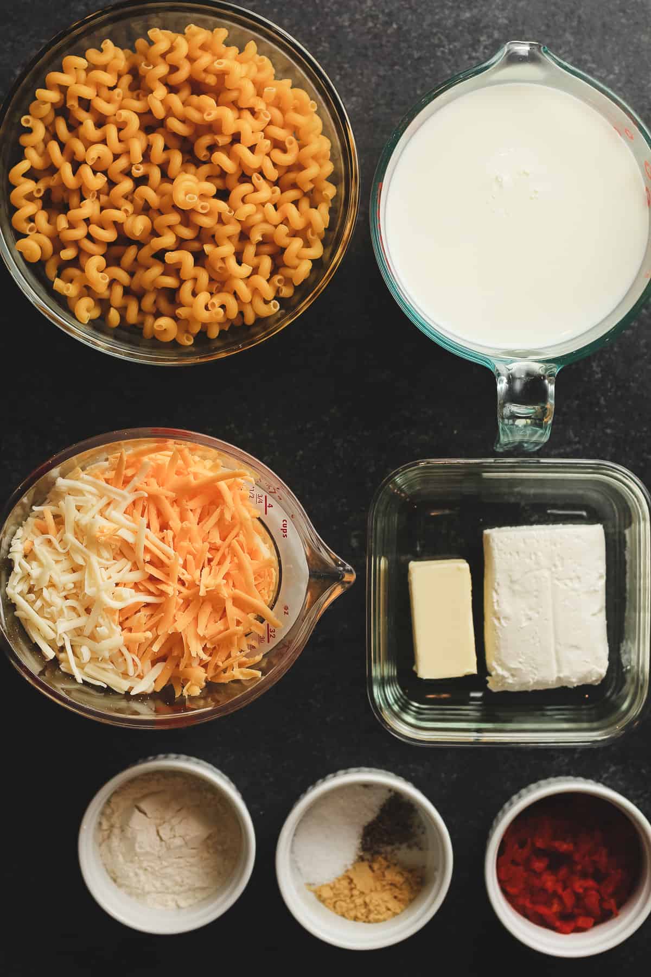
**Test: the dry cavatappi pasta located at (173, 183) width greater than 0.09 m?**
yep

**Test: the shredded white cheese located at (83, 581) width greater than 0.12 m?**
nope

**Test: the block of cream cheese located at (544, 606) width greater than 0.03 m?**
yep

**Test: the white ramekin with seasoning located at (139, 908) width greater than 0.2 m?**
nope

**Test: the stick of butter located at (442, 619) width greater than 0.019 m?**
yep

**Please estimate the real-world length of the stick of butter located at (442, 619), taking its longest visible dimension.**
6 cm

